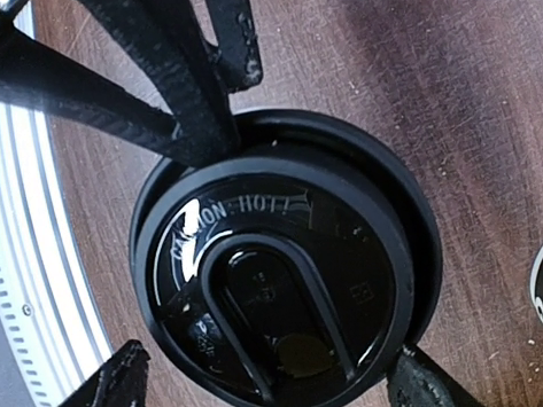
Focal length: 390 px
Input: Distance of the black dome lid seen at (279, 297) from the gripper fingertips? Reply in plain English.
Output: From the fingertips, the distance to the black dome lid seen at (279, 297) comes to 2.1 cm.
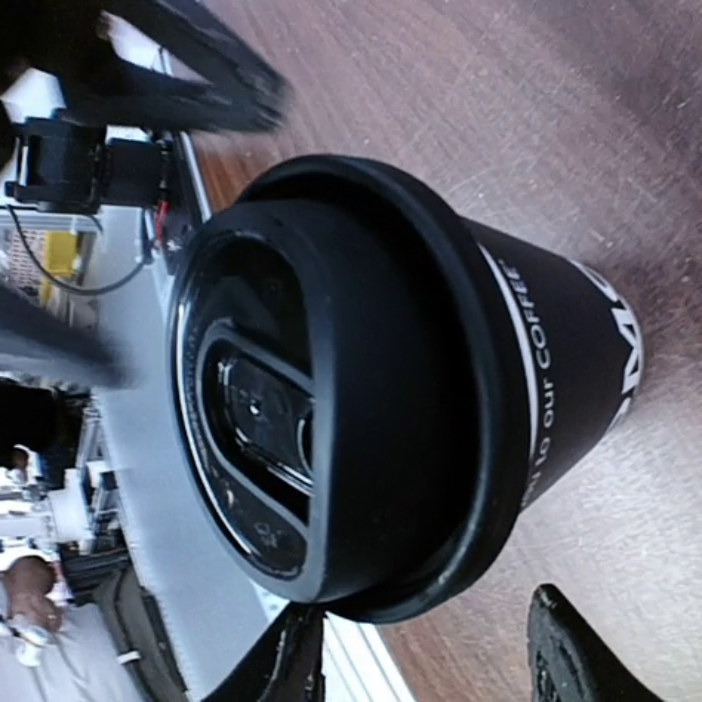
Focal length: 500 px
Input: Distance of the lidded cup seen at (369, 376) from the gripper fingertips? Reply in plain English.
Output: From the fingertips, the distance to the lidded cup seen at (369, 376) comes to 6.0 cm.
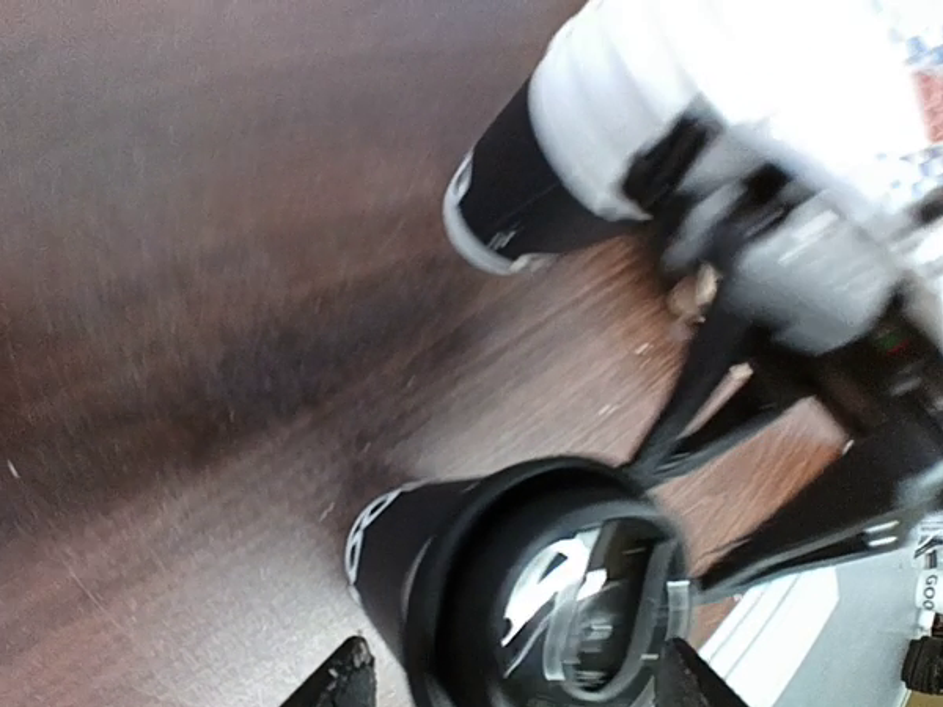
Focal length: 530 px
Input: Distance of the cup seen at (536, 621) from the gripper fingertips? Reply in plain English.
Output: From the fingertips, the distance to the cup seen at (536, 621) comes to 1.6 cm.
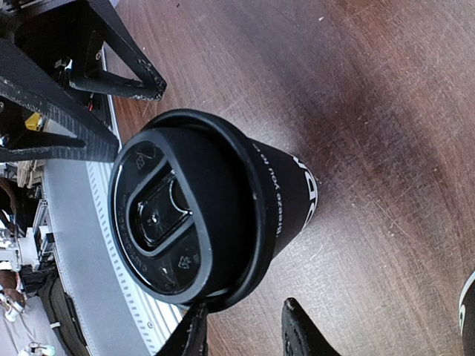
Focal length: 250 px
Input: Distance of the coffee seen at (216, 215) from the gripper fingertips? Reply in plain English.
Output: From the fingertips, the distance to the coffee seen at (216, 215) comes to 4.6 cm.
